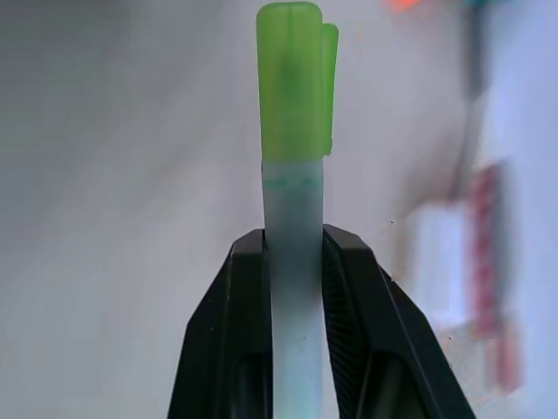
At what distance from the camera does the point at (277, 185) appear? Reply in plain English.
Somewhere near 8.7 centimeters.

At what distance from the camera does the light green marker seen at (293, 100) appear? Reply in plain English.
Somewhere near 8.1 centimeters.

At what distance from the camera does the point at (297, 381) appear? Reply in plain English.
Somewhere near 9.9 centimeters.

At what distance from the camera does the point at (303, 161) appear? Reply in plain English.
Somewhere near 8.5 centimeters.

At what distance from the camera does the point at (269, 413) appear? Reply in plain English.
Somewhere near 6.2 centimeters.

